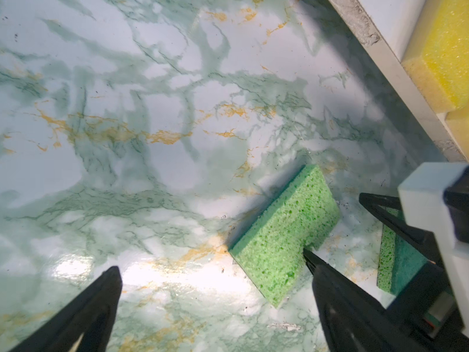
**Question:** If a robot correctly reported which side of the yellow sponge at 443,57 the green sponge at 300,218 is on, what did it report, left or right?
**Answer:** Left.

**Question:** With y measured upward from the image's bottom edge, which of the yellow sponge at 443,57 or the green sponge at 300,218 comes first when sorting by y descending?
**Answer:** The yellow sponge.

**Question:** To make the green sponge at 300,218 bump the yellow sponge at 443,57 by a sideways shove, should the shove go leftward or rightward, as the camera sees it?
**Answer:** Rightward.

